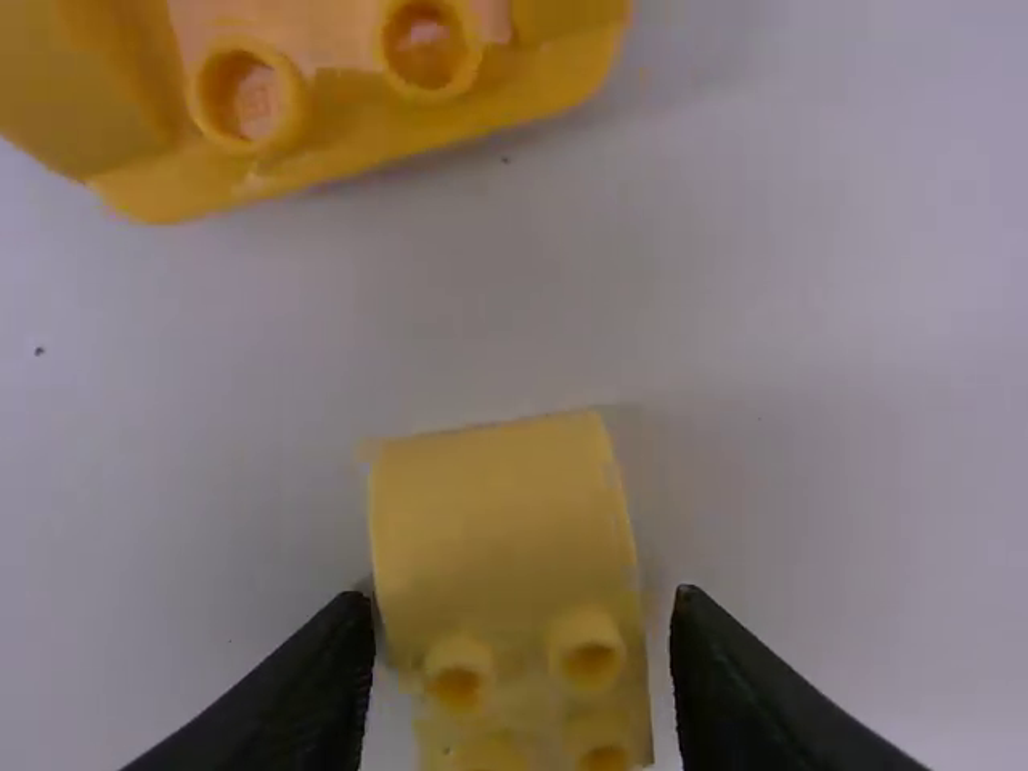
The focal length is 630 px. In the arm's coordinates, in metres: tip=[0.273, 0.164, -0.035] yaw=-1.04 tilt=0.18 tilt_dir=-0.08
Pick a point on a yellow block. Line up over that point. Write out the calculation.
Yellow block: at (506, 521)
Going straight down, the gripper lands at: (520, 624)
Error right in the image: about -0.002 m
Error up in the image: about 0.023 m
Image right, in the arm's axes = (cos(yaw), sin(yaw)) = (cos(-1.04), sin(-1.04)) = (0.506, -0.862)
Image up, in the arm's axes = (-sin(yaw), cos(yaw)) = (0.862, 0.506)
Move = error right * image right + error up * image up = -0.002 * (0.506, -0.862) + 0.023 * (0.862, 0.506) = (0.019, 0.013) m
Target = tip + move = (0.273, 0.164) + (0.019, 0.013) = (0.292, 0.177) m
Length of the move = sqrt(0.019^2 + 0.013^2) = 0.023 m
Lined up to begin with (within 0.02 m)? 0.023 >= 0.02, so no
